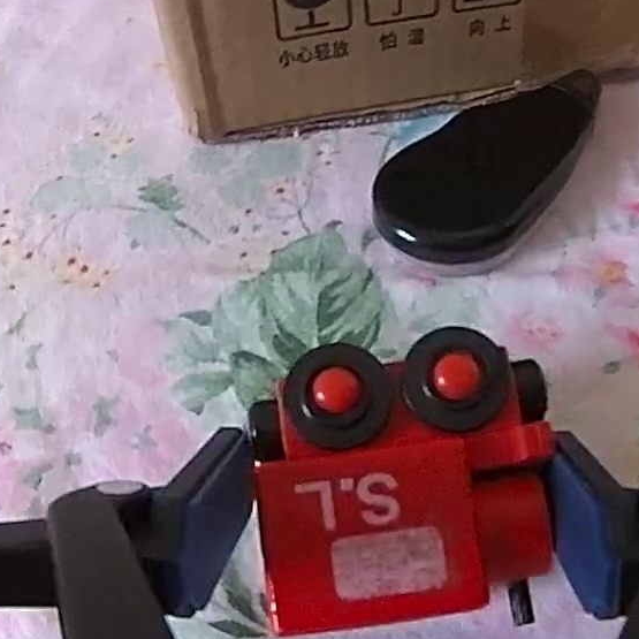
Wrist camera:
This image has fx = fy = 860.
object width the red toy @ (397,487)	46 mm
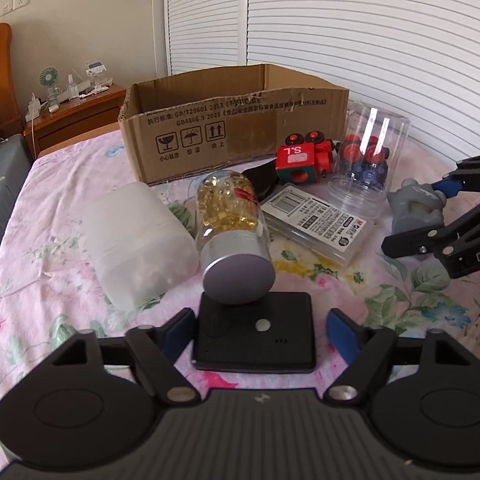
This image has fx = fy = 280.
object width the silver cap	34 mm
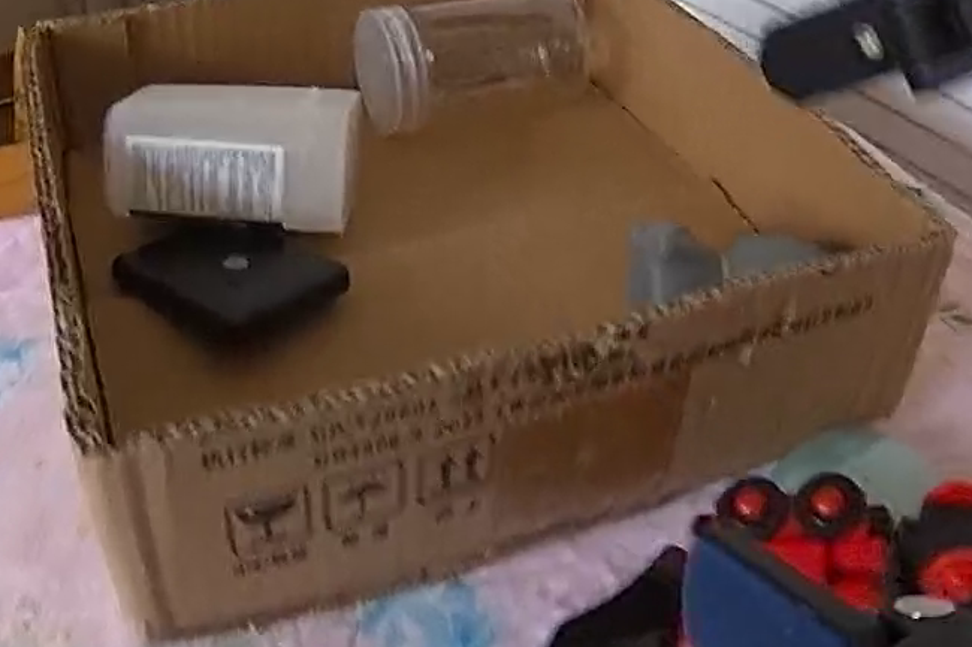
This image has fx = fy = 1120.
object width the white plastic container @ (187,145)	47 mm
